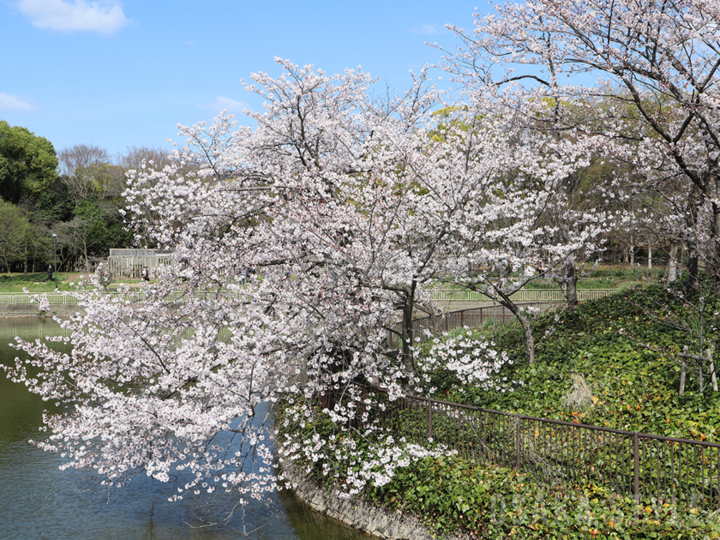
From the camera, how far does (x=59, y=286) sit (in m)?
44.6

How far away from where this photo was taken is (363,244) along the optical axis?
9320 millimetres

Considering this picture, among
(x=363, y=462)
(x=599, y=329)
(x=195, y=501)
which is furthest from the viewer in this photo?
(x=599, y=329)

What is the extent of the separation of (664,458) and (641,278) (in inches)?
950

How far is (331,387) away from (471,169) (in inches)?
198

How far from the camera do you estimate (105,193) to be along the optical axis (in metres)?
60.1

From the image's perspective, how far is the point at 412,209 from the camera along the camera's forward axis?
11.3m

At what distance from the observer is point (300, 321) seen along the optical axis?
918cm

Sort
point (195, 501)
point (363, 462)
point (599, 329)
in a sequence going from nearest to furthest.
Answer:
point (363, 462), point (195, 501), point (599, 329)

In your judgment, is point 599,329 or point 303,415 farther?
point 599,329

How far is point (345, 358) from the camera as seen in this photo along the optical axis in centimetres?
1023

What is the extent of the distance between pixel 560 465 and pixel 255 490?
473 cm

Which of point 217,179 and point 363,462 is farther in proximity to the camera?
point 217,179

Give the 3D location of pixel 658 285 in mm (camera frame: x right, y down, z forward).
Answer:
(8838, 444, 16000)

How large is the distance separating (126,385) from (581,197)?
18.4 metres

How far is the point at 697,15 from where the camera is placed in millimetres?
10164

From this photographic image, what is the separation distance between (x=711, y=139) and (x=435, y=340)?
7488mm

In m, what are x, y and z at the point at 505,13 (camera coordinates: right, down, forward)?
(3.24, -5.72, 12.05)

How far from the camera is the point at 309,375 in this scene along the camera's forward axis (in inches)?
364

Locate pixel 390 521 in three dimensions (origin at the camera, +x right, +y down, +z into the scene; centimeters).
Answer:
(49, 407, 876)

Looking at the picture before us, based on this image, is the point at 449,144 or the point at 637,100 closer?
the point at 637,100

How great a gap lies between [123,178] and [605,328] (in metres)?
56.7

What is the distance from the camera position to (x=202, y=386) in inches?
352
